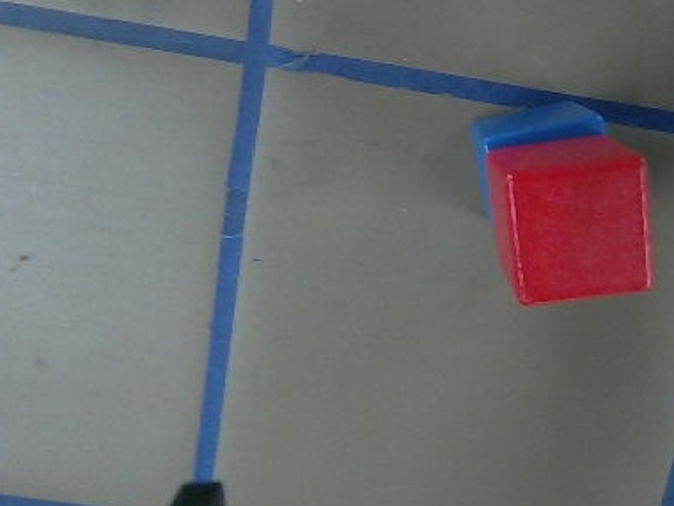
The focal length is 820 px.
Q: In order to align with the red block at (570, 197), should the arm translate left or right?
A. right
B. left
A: A
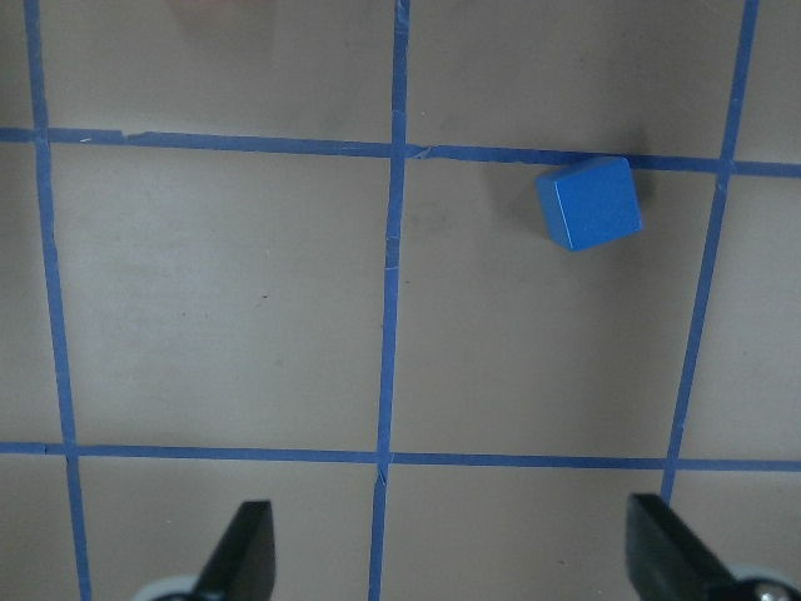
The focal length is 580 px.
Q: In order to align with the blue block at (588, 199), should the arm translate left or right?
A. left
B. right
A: B
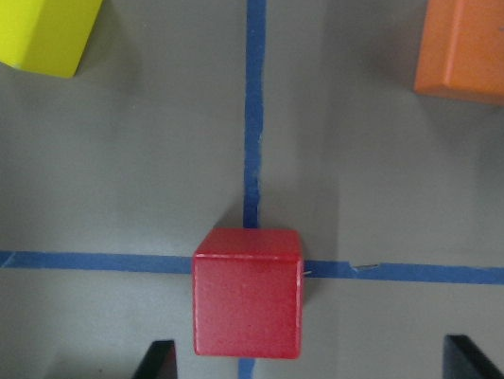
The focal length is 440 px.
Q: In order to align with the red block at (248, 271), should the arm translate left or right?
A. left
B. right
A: A
